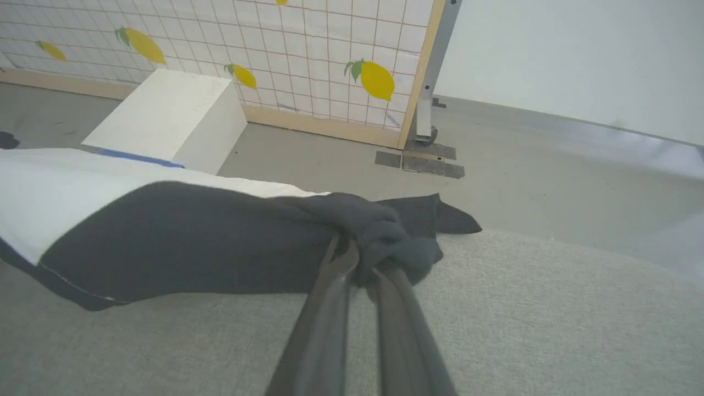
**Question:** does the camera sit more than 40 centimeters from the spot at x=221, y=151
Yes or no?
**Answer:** yes

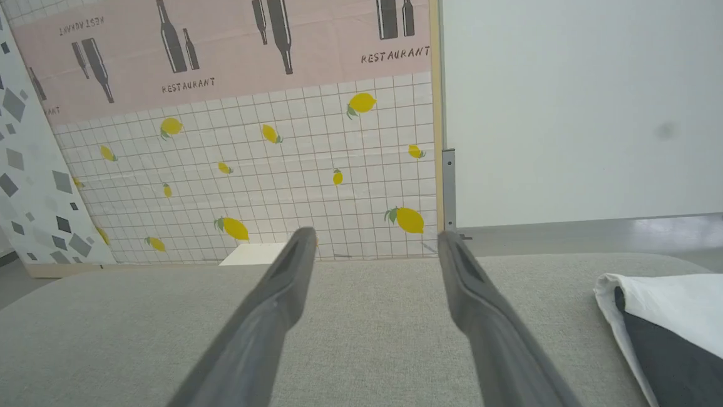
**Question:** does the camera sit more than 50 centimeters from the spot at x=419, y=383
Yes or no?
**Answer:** no

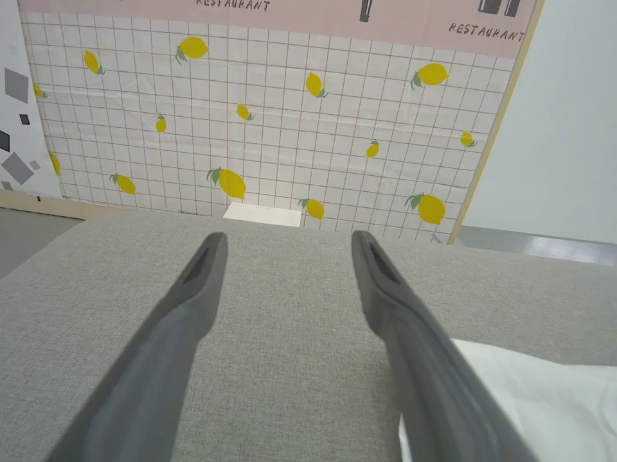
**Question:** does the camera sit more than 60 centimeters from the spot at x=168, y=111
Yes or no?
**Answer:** yes

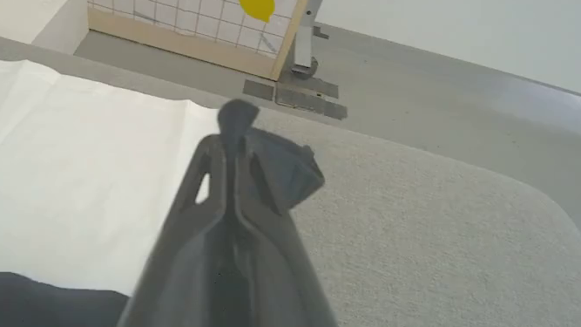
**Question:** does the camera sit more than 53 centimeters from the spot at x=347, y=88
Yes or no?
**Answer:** yes

